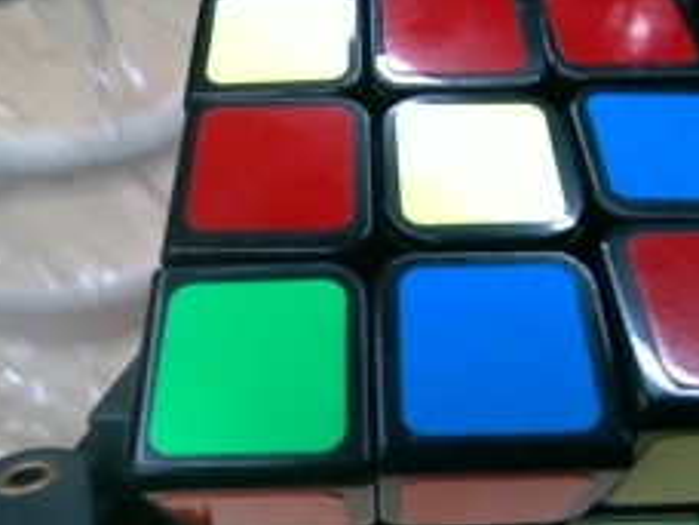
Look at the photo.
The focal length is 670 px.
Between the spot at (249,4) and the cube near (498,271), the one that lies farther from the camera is the spot at (249,4).
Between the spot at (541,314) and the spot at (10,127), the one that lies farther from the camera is the spot at (10,127).
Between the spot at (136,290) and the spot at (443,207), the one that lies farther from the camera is the spot at (136,290).
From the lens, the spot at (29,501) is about 6.4 cm away.
